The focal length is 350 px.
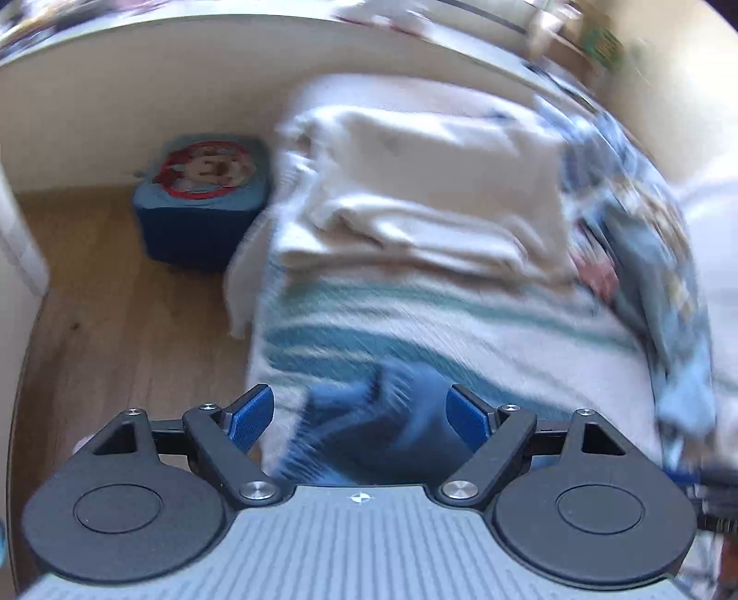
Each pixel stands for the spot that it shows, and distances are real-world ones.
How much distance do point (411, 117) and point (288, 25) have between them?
381 mm

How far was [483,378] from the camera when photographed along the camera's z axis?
0.256 m

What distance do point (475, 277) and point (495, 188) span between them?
0.364ft

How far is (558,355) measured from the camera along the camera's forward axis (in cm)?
30.0

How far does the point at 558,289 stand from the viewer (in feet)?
1.162

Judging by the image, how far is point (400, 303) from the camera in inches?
10.79

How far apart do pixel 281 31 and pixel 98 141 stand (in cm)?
50.6

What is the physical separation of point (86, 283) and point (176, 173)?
356 millimetres

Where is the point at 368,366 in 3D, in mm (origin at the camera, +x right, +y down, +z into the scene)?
(7, 41, 243)

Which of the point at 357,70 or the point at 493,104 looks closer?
the point at 493,104

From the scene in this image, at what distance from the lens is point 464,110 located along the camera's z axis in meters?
0.420

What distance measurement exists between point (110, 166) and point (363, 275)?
2.620ft

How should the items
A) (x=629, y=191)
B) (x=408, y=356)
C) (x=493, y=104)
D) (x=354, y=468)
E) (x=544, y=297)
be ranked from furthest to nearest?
(x=493, y=104), (x=629, y=191), (x=544, y=297), (x=408, y=356), (x=354, y=468)

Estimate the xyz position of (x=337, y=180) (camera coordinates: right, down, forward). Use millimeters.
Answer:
(-19, -117, 299)

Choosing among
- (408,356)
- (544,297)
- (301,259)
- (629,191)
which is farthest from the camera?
(629,191)

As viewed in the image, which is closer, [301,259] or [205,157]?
[301,259]

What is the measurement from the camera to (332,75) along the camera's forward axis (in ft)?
1.611

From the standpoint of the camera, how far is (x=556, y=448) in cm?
7.7

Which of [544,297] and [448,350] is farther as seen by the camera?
[544,297]

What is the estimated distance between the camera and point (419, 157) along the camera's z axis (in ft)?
1.074

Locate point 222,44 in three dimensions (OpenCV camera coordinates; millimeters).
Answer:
(-258, -501, 471)

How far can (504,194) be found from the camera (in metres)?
0.345

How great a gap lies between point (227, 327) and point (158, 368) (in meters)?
0.164
